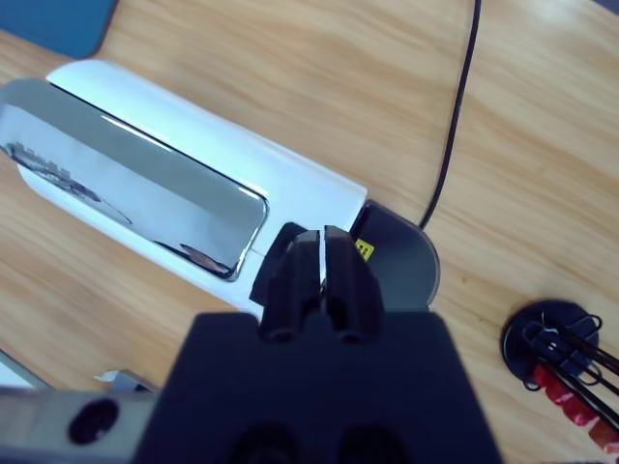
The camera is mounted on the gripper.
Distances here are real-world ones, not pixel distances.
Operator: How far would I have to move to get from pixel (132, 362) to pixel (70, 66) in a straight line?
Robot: Approximately 40.6 cm.
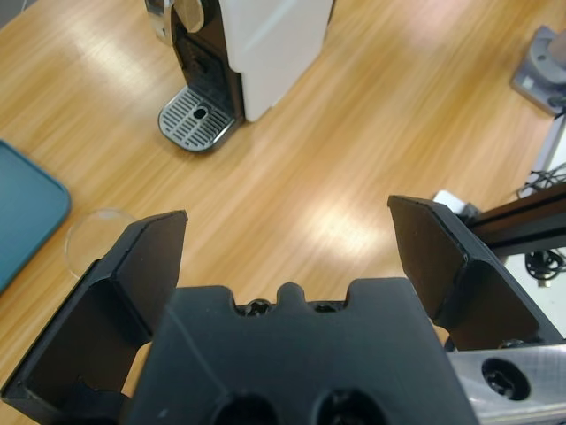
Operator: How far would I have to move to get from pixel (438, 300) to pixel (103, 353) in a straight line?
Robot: Approximately 10.4 cm.
